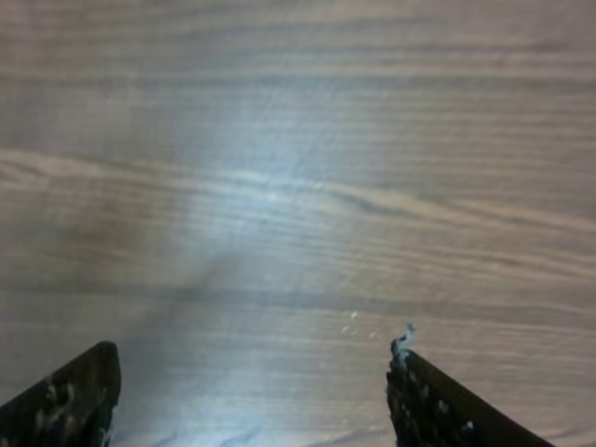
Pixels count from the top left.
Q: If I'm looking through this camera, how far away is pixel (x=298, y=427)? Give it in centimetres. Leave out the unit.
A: 26.3
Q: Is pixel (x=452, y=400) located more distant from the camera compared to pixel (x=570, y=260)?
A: No.
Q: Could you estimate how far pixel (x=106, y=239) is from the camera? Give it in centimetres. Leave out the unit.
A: 22.4
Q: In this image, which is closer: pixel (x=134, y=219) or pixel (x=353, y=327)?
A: pixel (x=134, y=219)
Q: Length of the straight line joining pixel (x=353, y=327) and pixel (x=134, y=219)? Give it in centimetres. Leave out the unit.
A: 15.5
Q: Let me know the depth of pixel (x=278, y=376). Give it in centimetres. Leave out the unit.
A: 25.8
